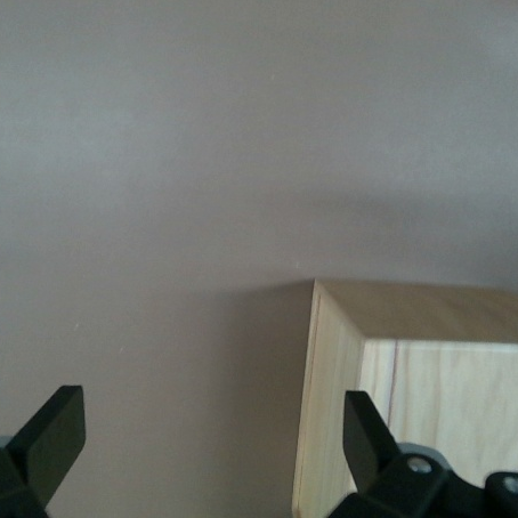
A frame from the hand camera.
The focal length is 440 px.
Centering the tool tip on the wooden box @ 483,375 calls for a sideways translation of 22.2 centimeters right.
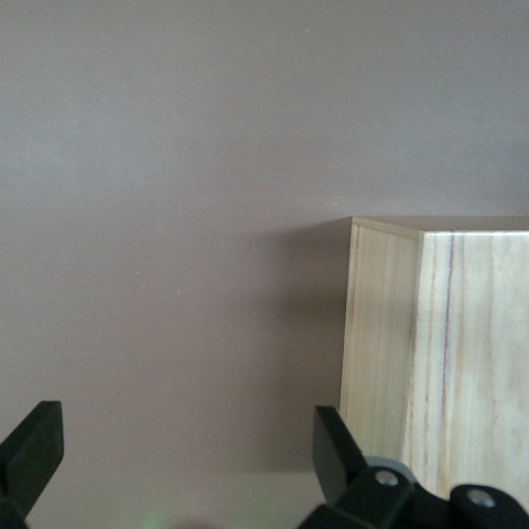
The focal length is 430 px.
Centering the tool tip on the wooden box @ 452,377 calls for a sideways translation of 25.3 centimeters right.
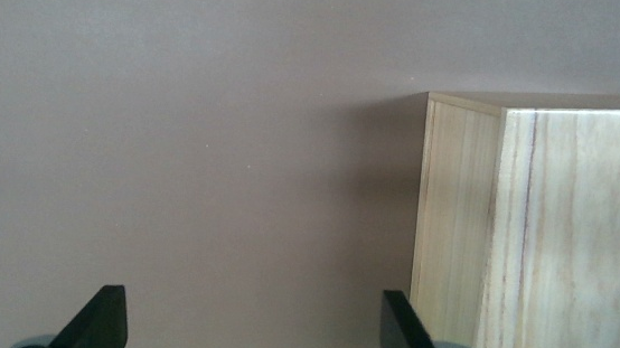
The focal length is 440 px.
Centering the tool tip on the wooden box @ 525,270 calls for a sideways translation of 25.5 centimeters right.
